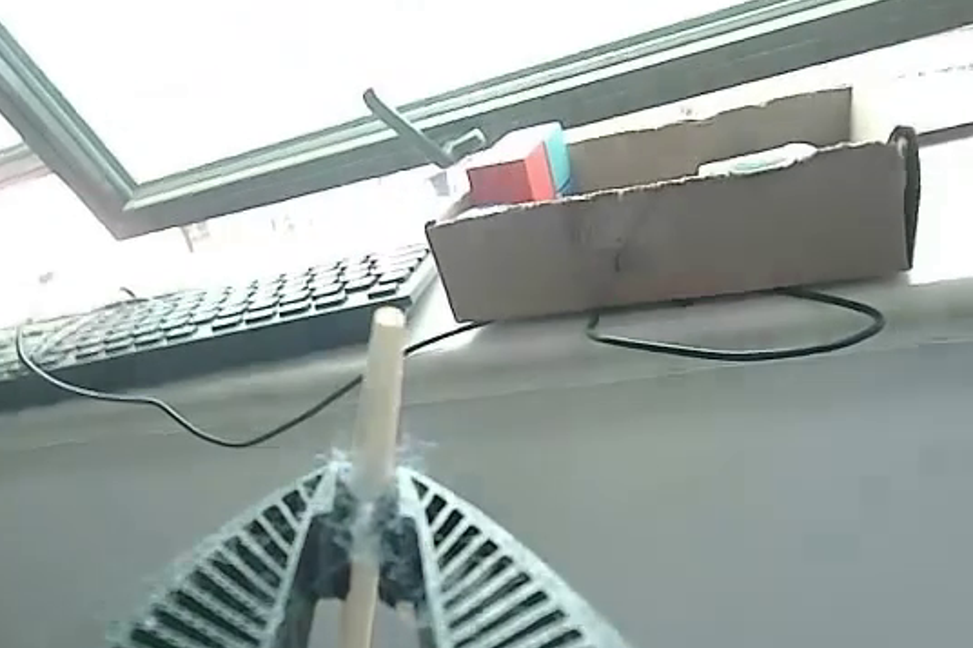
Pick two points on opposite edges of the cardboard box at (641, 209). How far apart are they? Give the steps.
Real span ≈ 17.8 cm
Edges: (429, 236), (917, 175)
Span in the image = sqrt((917 - 429)^2 + (236 - 175)^2) = 492 px
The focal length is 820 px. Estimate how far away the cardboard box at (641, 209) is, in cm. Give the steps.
Distance = focal length * real span / span in the image = 820 * 17.8 / 492 = 29.7 cm
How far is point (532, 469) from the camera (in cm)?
41.3
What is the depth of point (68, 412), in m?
0.468
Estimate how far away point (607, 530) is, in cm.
41.5
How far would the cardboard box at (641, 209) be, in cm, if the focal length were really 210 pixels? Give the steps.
Distance = focal length * real span / span in the image = 210 * 17.8 / 492 = 7.6 cm
